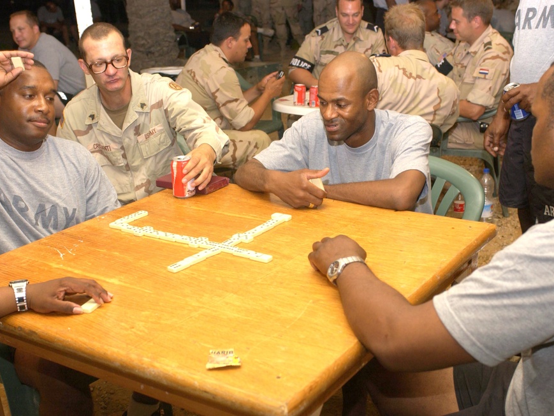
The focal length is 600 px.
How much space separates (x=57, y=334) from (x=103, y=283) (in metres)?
0.27

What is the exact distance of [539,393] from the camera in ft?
4.50

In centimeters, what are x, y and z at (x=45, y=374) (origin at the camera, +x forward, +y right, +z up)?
(202, -78, -56)

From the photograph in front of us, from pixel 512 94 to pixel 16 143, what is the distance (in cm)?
248

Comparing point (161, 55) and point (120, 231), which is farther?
point (161, 55)

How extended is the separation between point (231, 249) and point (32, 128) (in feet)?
3.48

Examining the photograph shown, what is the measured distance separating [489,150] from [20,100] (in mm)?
2860

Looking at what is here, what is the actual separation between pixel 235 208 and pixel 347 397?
0.84 meters

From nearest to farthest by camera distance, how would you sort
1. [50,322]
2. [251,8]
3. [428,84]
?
[50,322], [428,84], [251,8]

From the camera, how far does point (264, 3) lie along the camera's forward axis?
13.7 m

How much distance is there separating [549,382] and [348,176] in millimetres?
1557

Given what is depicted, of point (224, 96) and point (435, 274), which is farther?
point (224, 96)

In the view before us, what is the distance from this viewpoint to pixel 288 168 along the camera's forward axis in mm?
2846

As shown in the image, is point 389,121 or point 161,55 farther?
point 161,55

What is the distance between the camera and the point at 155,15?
28.5ft

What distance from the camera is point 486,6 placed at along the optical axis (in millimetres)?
5406

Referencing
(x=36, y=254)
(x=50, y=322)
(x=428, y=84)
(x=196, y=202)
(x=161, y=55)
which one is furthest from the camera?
(x=161, y=55)

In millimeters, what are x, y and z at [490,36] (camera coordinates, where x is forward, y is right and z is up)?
(5437, 1927, 1550)

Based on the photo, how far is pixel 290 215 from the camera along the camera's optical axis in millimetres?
2280

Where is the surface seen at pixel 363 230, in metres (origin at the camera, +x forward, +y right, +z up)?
(2.11, 0.30, -0.08)

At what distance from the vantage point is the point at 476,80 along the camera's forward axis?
5252 millimetres

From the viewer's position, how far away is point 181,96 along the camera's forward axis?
3.32 meters

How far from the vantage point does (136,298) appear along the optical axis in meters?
1.66
